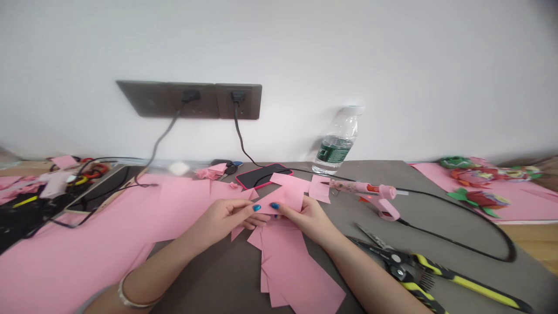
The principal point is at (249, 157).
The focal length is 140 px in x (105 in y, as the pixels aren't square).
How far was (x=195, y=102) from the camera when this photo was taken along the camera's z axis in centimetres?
26.6

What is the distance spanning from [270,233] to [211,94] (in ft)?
1.154

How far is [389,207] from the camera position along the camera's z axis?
25.1 cm

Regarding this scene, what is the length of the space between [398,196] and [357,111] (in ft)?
0.896

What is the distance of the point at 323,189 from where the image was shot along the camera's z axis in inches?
12.77

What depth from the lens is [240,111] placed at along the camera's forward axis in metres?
0.281

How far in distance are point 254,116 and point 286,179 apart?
0.216 metres

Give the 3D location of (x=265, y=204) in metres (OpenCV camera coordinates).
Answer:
(0.028, 0.108, 0.236)

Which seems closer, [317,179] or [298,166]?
[317,179]

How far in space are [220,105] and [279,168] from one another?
254mm

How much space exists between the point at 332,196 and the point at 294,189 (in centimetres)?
8.6

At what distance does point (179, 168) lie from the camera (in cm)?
36.7

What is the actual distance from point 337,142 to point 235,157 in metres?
0.271

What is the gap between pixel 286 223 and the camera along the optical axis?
0.840 ft

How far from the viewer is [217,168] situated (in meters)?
0.365

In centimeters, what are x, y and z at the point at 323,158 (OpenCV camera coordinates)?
(18.7, 0.2, 34.1)

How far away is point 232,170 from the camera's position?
38.1 centimetres

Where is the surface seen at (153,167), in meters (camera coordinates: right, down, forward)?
(-0.270, 0.038, 0.381)

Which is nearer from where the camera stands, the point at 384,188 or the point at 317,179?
the point at 384,188

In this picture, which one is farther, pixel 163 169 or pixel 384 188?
pixel 163 169

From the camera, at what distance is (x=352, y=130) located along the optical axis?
281mm

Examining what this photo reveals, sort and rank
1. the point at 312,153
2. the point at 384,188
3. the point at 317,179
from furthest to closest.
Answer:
the point at 312,153 → the point at 317,179 → the point at 384,188

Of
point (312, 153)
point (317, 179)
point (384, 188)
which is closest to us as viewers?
point (384, 188)
